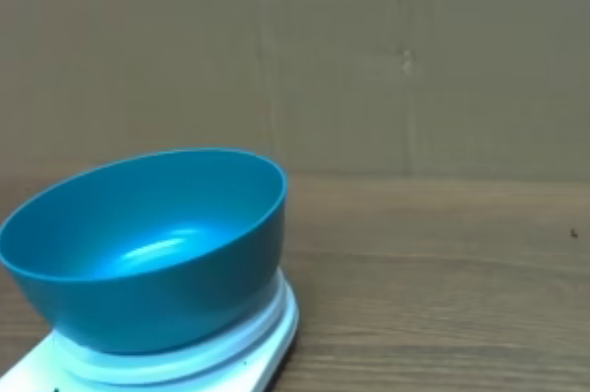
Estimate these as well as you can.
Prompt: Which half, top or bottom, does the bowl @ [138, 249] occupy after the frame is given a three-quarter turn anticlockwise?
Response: Top

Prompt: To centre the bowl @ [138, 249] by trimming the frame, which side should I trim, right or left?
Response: Right

